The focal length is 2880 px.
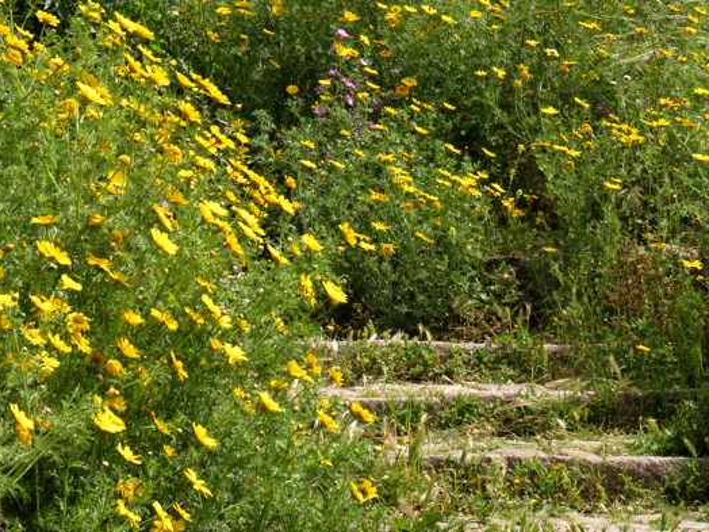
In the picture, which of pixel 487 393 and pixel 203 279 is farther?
pixel 487 393

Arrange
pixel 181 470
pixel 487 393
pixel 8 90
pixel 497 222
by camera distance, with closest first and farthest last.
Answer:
1. pixel 181 470
2. pixel 8 90
3. pixel 487 393
4. pixel 497 222

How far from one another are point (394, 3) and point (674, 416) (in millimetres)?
4660

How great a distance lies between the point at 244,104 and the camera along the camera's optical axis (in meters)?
13.8

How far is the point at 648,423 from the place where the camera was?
10.3 meters

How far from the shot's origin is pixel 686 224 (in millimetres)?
13252

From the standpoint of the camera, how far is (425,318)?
1178 cm

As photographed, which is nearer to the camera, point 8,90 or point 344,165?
point 8,90

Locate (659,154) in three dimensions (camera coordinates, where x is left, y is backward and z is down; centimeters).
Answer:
(-136, -1285, -50)

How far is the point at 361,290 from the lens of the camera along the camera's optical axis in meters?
11.7

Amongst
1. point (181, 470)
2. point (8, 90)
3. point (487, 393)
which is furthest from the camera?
point (487, 393)

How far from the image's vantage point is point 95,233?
6897mm

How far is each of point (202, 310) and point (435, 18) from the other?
7.36 m

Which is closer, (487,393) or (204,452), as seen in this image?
(204,452)

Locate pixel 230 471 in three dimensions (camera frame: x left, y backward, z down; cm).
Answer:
(29, -677, 48)

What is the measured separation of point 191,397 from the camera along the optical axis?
22.6ft

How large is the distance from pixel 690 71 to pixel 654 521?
16.3ft

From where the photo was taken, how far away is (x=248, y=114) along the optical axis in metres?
13.9

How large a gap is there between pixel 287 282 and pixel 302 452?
0.48 metres

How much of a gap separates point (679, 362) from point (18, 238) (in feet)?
14.9

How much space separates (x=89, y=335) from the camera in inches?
263

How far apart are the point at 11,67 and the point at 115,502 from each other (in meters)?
2.57

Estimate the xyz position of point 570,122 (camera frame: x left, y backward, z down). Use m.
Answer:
(-1.02, -13.62, -0.68)
